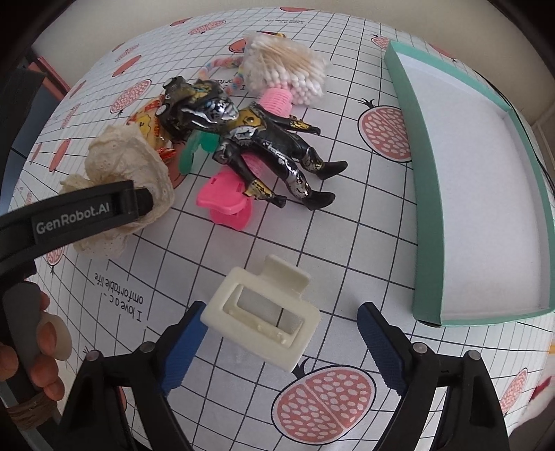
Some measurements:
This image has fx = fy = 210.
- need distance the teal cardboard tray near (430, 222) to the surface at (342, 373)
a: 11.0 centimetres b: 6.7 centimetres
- a
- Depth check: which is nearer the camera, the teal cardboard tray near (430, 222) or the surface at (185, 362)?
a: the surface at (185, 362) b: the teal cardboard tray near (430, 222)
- a
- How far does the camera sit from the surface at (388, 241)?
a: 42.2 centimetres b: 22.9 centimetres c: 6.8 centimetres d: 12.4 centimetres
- d
